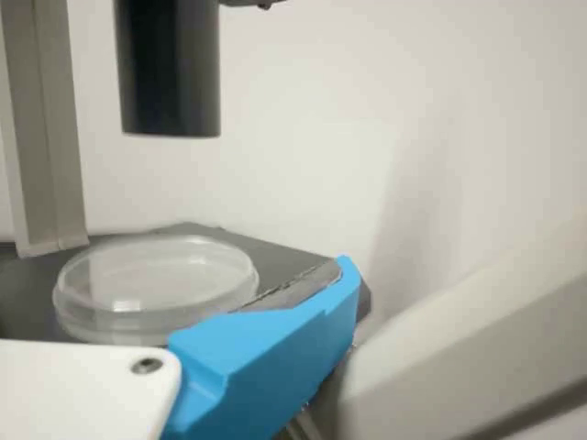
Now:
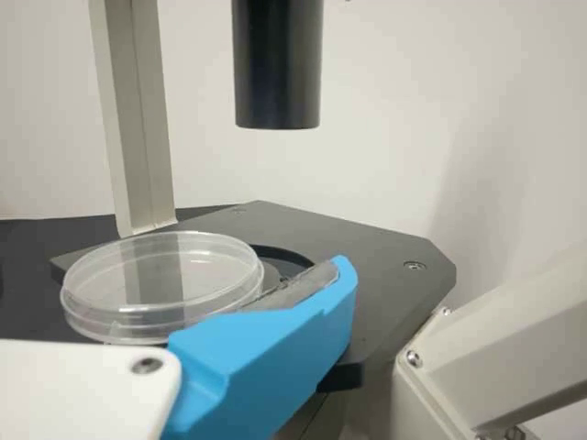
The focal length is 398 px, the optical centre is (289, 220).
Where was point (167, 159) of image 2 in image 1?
[77, 168]
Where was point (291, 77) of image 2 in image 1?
[182, 78]
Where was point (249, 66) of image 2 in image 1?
[133, 65]
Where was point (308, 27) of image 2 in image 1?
[201, 20]
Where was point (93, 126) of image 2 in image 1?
hidden
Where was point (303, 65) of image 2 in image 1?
[196, 65]
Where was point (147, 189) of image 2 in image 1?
[50, 203]
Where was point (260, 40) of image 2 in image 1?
[142, 35]
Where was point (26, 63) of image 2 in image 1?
out of view
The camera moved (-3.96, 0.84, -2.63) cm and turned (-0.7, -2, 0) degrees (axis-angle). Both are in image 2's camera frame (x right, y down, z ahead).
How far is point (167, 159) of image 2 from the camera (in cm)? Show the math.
Same point in image 1: (77, 168)
Lens distortion: small
Corrected for the turn = (77, 168) rotated by (0.7, 2, 0) degrees = (94, 164)
Shift in x = 94 - 167 = -73 px
Pixels from centre = 94 - 289 = -195 px
Depth = (focal length × move right - pixels from centre × move ahead) / shift = (398 × (-3.96) - (-195) × (-2.63)) / (-73) = (-1576.08 - 512.85) / (-73) = -2088.93 / (-73) = 28.6 cm
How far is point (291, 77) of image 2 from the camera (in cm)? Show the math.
Same point in image 1: (182, 78)
Lens distortion: small
Corrected for the turn = (182, 78) rotated by (0.7, 2, 0) degrees = (196, 74)
Shift in x = 196 - 291 = -95 px
Pixels from centre = 196 - 289 = -93 px
Depth = (focal length × move right - pixels from centre × move ahead) / shift = (398 × (-3.96) - (-93) × (-2.63)) / (-95) = (-1576.08 - 244.59) / (-95) = -1820.67 / (-95) = 19.2 cm
